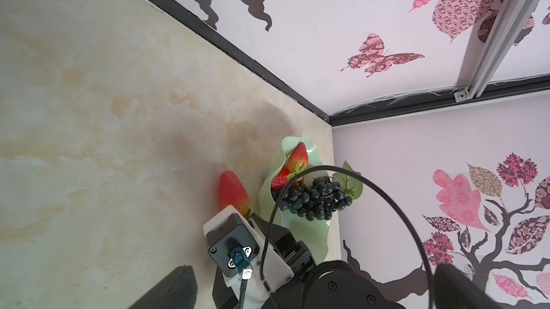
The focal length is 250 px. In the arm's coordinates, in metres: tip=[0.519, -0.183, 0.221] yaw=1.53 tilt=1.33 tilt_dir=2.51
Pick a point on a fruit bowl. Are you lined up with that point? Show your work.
Fruit bowl: pixel (309, 231)
Where the gripper would land if it went straight down: (28, 280)
Error right in the image ≈ 0.374 m
Error up in the image ≈ 0.074 m
Image right, in the arm's axes = (cos(yaw), sin(yaw)) = (cos(1.53), sin(1.53)) = (0.041, 0.999)
Image up, in the arm's axes = (-sin(yaw), cos(yaw)) = (-0.999, 0.041)
Move = error right × image right + error up × image up = 0.374 × (0.041, 0.999) + 0.074 × (-0.999, 0.041) = (-0.059, 0.377) m
Target = tip + move = (0.519, -0.183) + (-0.059, 0.377) = (0.460, 0.194) m
Distance to move = √((-0.059)² + 0.377²) = 0.382 m
Lined up (within 0.02 m)? 0.382 ≥ 0.02, so no
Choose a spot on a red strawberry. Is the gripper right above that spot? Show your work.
Red strawberry: pixel (232, 192)
Where the gripper would land if it went straight down: (28, 280)
Error right in the image ≈ 0.150 m
Error up in the image ≈ 0.091 m
Image right, in the arm's axes = (cos(yaw), sin(yaw)) = (cos(1.53), sin(1.53)) = (0.041, 0.999)
Image up, in the arm's axes = (-sin(yaw), cos(yaw)) = (-0.999, 0.041)
Move = error right × image right + error up × image up = 0.150 × (0.041, 0.999) + 0.091 × (-0.999, 0.041) = (-0.085, 0.154) m
Target = tip + move = (0.519, -0.183) + (-0.085, 0.154) = (0.434, -0.029) m
Distance to move = √((-0.085)² + 0.154²) = 0.176 m
Lined up (within 0.02 m)? 0.176 ≥ 0.02, so no
